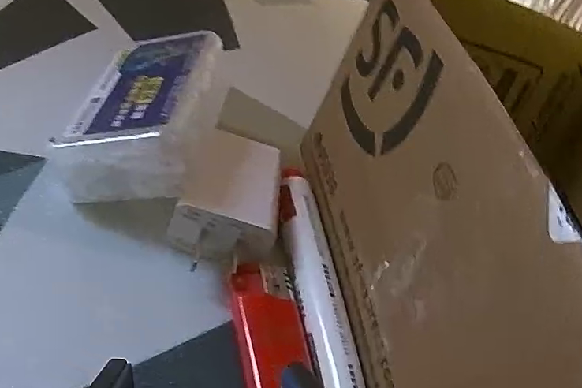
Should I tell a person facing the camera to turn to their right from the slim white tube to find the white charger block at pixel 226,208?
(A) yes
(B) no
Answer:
(A) yes
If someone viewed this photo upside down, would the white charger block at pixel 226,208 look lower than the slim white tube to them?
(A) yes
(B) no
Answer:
(A) yes
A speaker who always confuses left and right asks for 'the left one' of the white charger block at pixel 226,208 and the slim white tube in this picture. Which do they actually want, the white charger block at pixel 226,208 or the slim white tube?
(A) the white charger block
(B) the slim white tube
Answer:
(B) the slim white tube
